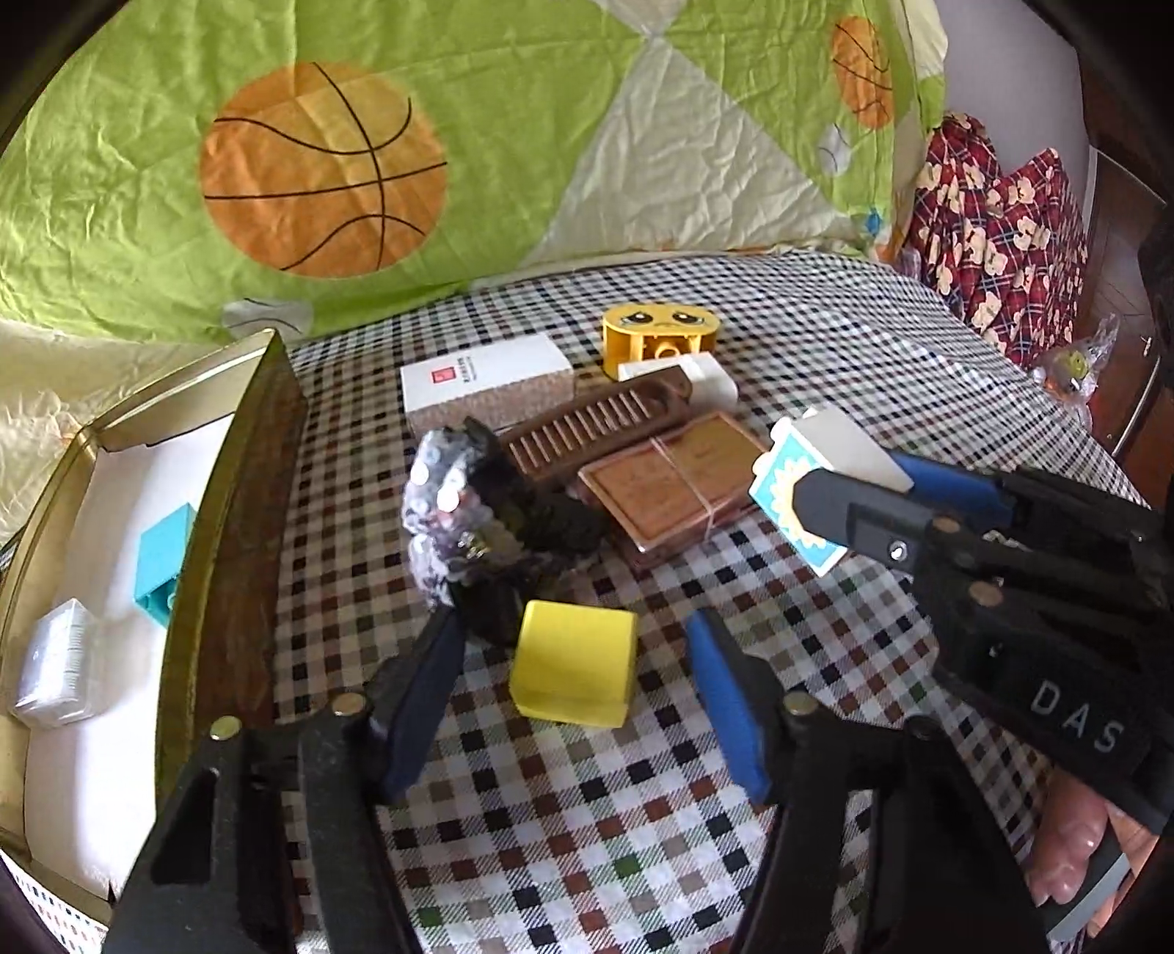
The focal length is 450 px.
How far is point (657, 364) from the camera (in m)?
0.20
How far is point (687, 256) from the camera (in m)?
0.36
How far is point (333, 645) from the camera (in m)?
0.13
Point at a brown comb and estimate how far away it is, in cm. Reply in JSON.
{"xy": [609, 419], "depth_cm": 17.1}
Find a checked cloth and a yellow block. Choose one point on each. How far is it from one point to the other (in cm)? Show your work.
Checked cloth: at (532, 836), depth ~ 9.6 cm
Yellow block: at (572, 671), depth ~ 10.2 cm
Difference in the image plane ~ 5.1 cm
Depth difference = 10.2 - 9.6 = 0.6 cm
Straight-line distance = sqrt(difference in the image plane**2 + depth difference**2) = sqrt(5.1**2 + 0.6**2) = 5.1 cm
